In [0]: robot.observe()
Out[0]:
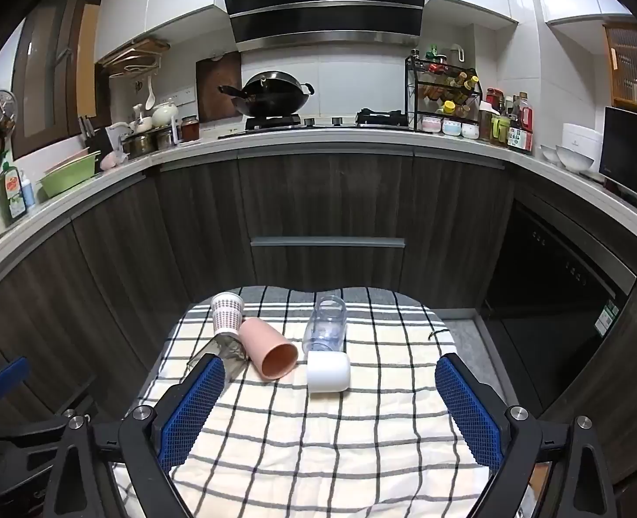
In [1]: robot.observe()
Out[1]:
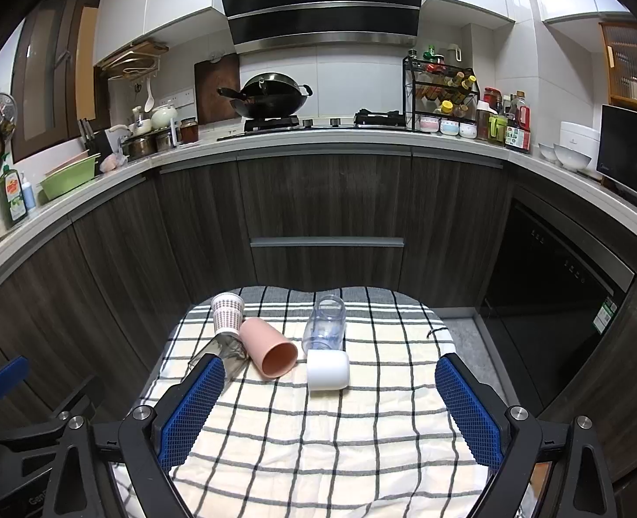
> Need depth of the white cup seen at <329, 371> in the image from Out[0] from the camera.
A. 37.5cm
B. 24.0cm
A.
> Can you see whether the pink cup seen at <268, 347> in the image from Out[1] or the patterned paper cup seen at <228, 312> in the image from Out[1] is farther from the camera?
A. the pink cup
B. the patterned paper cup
B.
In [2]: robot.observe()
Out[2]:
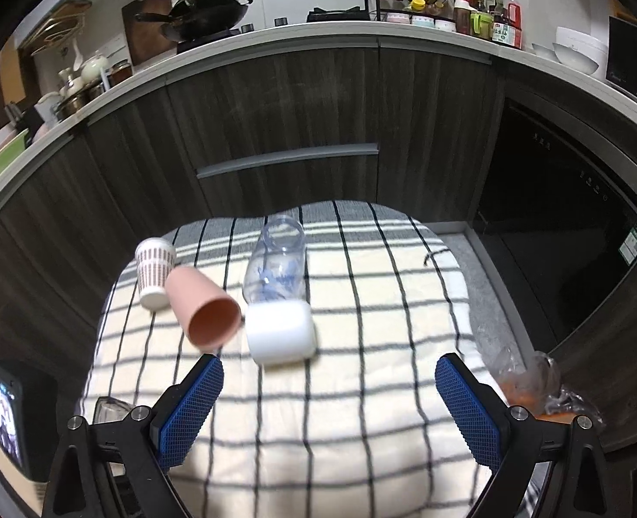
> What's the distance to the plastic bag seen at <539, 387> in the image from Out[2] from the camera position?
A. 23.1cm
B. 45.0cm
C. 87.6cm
B.
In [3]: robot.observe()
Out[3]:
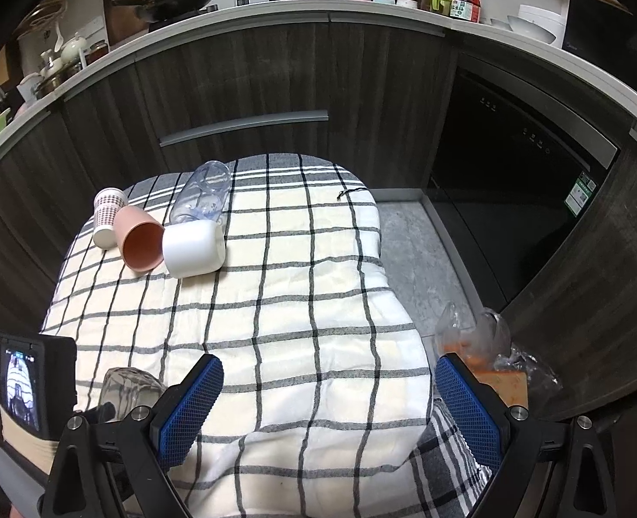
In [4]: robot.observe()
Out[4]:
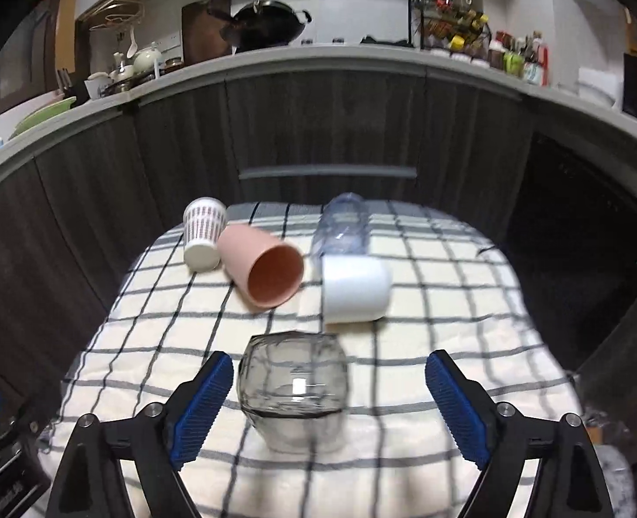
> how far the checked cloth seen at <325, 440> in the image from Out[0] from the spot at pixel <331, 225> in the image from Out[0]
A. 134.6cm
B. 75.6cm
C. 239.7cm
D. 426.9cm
B.
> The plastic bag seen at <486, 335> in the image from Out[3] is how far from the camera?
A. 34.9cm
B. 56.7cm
B.
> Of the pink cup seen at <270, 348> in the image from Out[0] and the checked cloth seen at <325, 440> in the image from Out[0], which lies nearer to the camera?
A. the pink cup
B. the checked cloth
B.
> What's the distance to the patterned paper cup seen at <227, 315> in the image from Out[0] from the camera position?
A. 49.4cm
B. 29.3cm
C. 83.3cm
A.
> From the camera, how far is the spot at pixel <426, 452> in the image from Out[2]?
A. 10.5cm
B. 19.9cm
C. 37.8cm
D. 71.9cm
B.
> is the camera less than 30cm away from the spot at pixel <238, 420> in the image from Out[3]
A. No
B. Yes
B.
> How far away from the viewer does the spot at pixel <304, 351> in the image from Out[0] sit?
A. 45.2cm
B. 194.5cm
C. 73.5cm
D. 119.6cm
A.
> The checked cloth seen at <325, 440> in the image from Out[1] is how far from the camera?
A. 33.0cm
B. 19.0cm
A.
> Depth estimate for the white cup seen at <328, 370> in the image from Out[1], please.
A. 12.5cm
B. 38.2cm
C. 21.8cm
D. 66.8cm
B.
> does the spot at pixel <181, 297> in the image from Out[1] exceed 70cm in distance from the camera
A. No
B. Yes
B.
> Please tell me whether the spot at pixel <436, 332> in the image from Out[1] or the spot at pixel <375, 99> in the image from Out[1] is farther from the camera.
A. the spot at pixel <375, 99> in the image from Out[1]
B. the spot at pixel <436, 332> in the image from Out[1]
A.
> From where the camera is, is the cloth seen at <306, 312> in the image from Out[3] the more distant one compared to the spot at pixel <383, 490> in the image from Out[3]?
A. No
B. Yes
B.
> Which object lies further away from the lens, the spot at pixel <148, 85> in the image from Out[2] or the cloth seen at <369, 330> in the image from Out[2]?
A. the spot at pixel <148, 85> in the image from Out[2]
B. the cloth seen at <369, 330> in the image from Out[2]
A.
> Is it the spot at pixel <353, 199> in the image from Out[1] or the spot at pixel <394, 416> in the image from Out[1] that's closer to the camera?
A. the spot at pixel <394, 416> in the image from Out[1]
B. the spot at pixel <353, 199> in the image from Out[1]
A.
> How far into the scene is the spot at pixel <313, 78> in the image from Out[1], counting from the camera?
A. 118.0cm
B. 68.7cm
A.
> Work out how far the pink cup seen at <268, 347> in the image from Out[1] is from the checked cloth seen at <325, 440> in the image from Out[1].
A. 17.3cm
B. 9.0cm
A.
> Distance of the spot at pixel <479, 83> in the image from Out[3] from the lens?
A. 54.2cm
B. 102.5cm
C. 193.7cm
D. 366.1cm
A.
